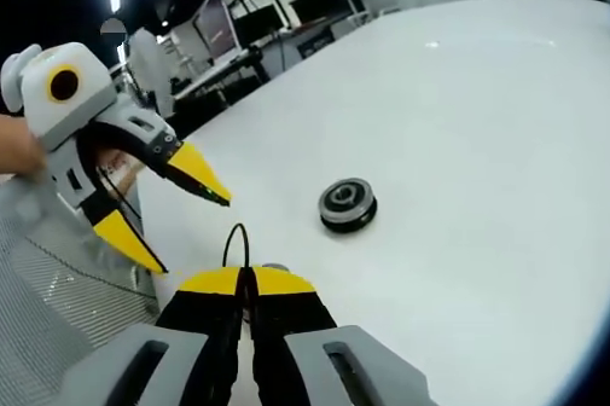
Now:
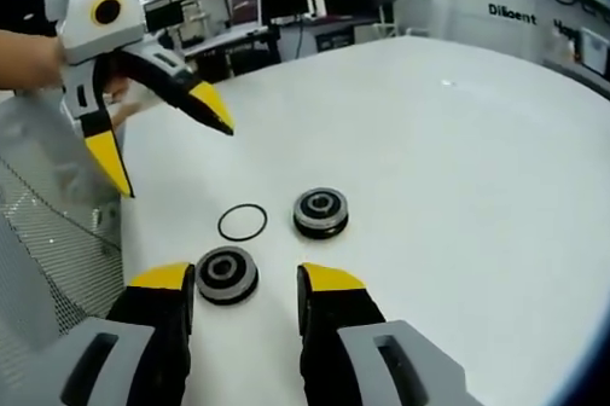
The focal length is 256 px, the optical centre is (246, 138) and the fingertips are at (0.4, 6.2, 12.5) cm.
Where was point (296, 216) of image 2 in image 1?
[323, 215]
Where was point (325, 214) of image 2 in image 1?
[351, 204]
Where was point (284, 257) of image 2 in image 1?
[317, 259]
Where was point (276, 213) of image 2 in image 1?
[301, 217]
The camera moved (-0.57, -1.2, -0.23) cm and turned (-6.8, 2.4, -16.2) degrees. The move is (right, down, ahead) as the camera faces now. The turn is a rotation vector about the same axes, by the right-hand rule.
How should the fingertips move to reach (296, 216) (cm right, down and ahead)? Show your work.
Match in image 1: (323, 215)
Lens distortion: too large to triangulate
Depth ≈ 18.4 cm
Right of the camera ≈ 3.8 cm
Down from the camera ≈ 5.9 cm
From the fingertips = (right, down, depth) − fingertips = (3.8, 5.9, 18.4) − (0.4, 6.2, 12.5) = (3.4, -0.3, 5.9) cm
Between the fingers? no
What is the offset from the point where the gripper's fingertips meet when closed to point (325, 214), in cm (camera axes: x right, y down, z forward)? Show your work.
Match in image 1: (351, 204)
Lens distortion: too large to triangulate
Depth ≈ 17.4 cm
Right of the camera ≈ 5.8 cm
Down from the camera ≈ 5.5 cm
From the fingertips = (right, down, depth) − fingertips = (5.8, 5.5, 17.4) − (0.4, 6.2, 12.5) = (5.4, -0.7, 4.9) cm
Between the fingers? no
